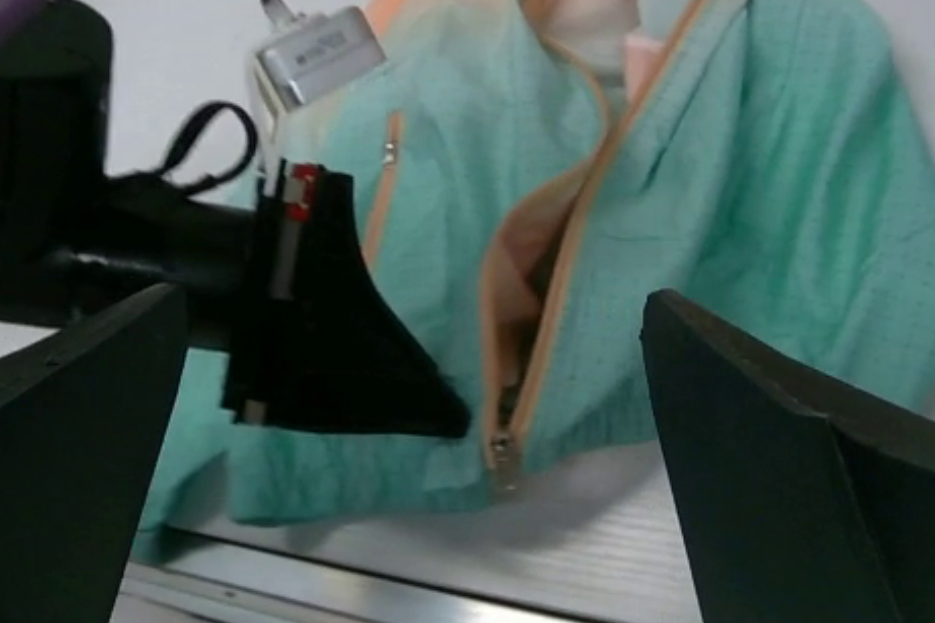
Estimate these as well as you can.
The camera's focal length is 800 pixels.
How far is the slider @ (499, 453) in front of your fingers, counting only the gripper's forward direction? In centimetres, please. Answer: Roughly 5 cm.
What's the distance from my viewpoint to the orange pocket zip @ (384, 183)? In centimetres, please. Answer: 52 cm.
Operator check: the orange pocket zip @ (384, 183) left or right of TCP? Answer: Hmm, left.
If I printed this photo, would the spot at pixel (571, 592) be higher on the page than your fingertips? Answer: No.
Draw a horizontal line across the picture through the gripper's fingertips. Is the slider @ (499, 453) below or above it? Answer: In the picture, the slider @ (499, 453) is below the gripper's fingertips.
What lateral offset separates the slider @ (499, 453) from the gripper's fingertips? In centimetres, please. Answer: 3 cm right.
